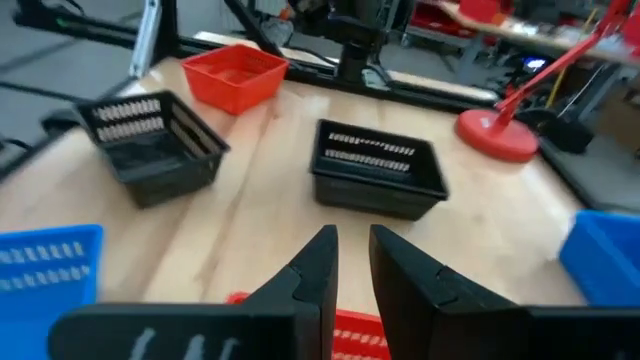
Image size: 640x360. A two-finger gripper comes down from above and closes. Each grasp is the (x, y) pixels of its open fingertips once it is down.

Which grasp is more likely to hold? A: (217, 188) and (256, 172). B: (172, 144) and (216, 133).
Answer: B

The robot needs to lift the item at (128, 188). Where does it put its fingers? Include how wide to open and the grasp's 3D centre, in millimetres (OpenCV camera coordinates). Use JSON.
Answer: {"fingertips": [[70, 167], [120, 147]], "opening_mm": 52, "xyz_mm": [-236, -28, 340]}

